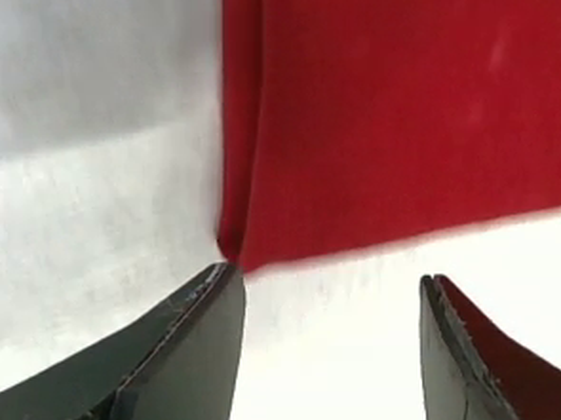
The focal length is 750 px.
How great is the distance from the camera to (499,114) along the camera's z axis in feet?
0.657

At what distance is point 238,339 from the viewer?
0.496 feet

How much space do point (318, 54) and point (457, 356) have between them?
91mm

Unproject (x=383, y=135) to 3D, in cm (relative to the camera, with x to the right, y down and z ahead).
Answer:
(2.7, -1.9, 19.0)

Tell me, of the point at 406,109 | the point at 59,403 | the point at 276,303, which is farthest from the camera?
the point at 276,303

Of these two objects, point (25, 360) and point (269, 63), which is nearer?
point (269, 63)

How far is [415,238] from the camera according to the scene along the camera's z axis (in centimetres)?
21.7

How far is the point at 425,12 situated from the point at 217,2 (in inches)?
1.93

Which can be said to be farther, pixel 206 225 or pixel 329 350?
pixel 329 350

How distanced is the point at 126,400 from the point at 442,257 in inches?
7.11

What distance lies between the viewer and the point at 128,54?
0.164m

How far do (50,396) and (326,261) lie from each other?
0.486ft

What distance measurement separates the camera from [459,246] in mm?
251

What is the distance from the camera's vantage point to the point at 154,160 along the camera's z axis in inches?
7.21

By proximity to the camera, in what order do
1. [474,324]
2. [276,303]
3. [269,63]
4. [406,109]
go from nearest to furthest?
[474,324] < [269,63] < [406,109] < [276,303]

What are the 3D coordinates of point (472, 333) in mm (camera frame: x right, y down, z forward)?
(28, 18, 105)

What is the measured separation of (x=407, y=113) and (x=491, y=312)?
0.125 m

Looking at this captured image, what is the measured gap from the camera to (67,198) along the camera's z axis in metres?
0.180

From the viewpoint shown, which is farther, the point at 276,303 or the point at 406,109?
the point at 276,303

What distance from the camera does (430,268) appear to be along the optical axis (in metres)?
0.252

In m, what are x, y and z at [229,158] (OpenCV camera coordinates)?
(-0.012, -0.013, 0.185)

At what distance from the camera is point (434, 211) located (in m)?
0.211

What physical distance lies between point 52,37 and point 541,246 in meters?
0.190
